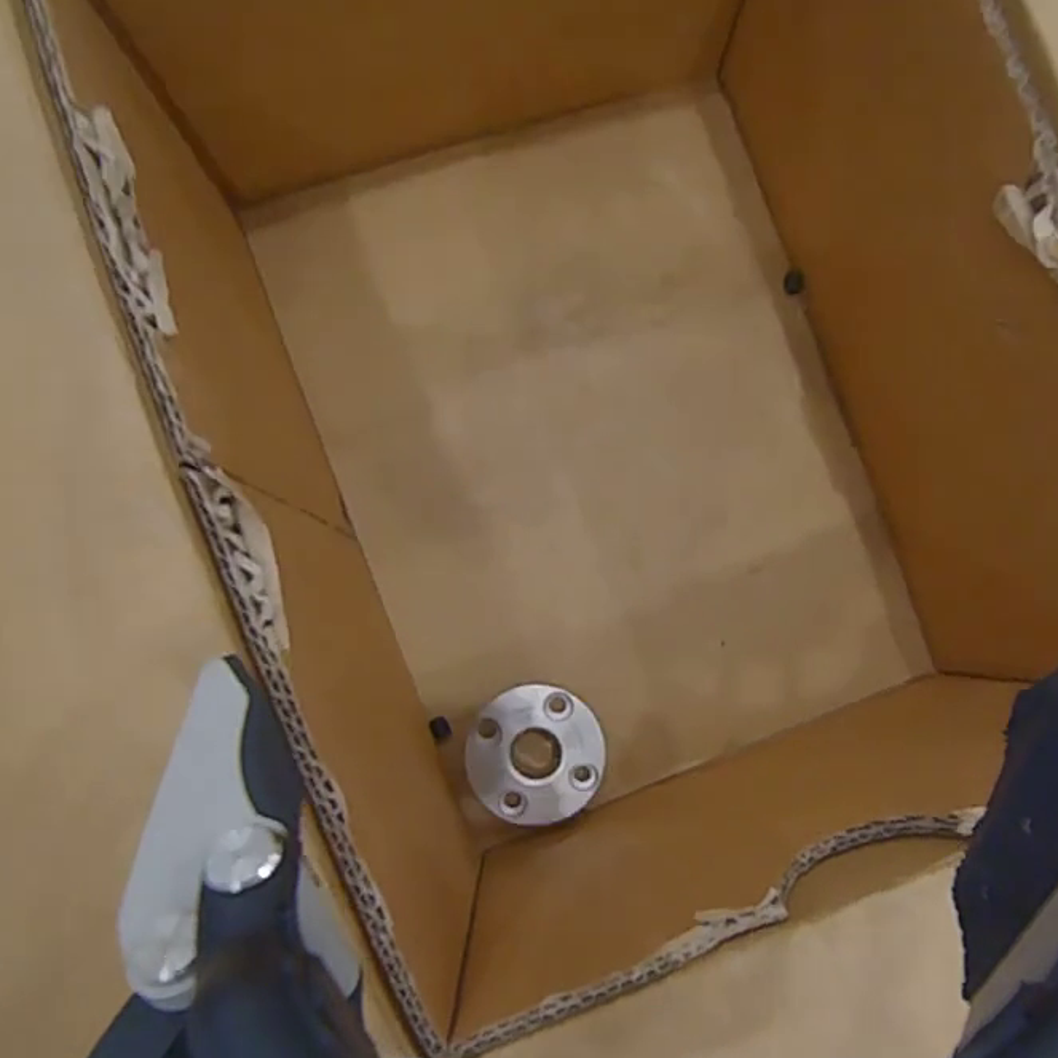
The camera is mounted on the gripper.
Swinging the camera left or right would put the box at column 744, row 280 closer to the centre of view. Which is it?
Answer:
right
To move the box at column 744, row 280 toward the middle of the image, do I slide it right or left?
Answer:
left
